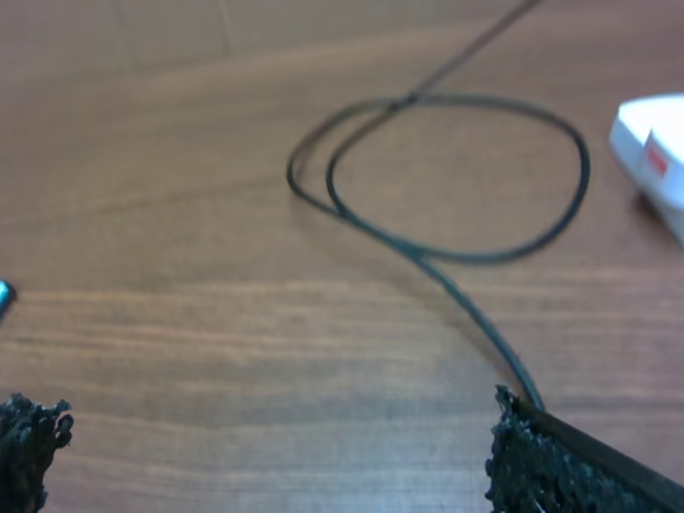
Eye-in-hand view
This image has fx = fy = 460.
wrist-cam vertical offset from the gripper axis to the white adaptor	3.2 centimeters up
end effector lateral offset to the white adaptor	20.2 centimeters right
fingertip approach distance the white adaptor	16.9 centimeters
